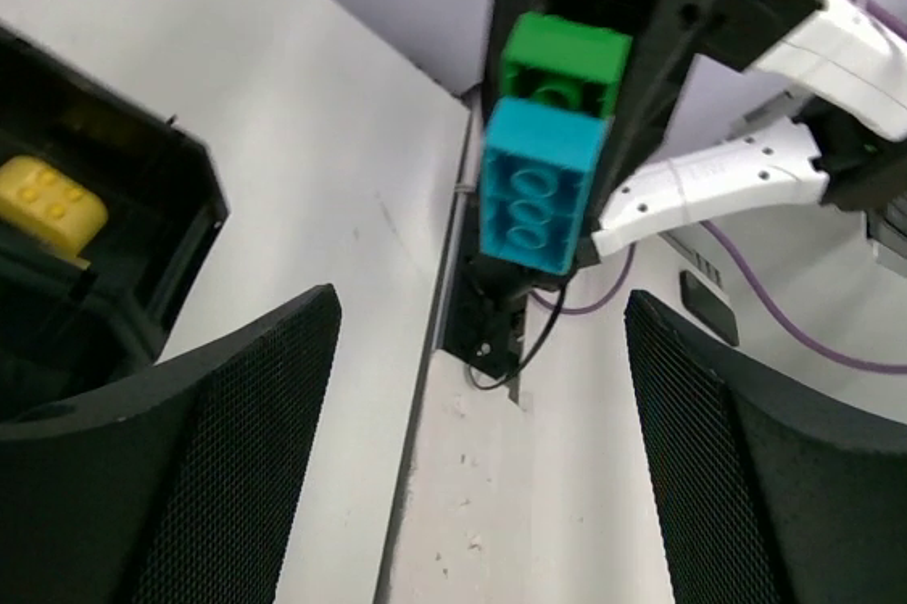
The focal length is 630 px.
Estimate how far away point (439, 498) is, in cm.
48.1
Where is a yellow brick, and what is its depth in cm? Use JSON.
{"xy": [34, 197], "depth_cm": 35.4}
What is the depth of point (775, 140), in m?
0.491
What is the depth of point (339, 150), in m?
0.582
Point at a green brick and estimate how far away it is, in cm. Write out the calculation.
Position in the image: (561, 63)
Edges: (505, 50), (621, 77)
Span in pixels = sqrt((621 - 505)^2 + (77 - 50)^2) = 119 px
Physical span: about 3.2 cm
Distance = focal length * physical span / span in pixels = 630 * 3.2 / 119 = 16.9 cm
